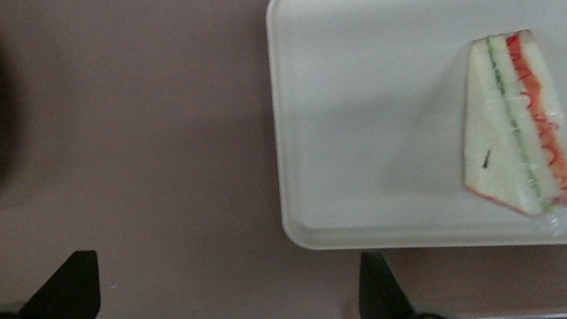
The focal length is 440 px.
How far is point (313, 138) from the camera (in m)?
0.414
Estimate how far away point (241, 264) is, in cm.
47.7
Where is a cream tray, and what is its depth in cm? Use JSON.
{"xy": [367, 120], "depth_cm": 40.3}
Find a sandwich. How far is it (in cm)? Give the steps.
Pixel: (522, 122)
Endpoints: (484, 38), (532, 216)
Size in pixels = √((532 - 484)² + (216 - 38)²) = 184 px
Real size ≈ 14.6 cm
Distance = focal length × real size / size in pixels = 440 × 14.6 / 184 = 34.9 cm
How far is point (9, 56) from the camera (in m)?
0.410
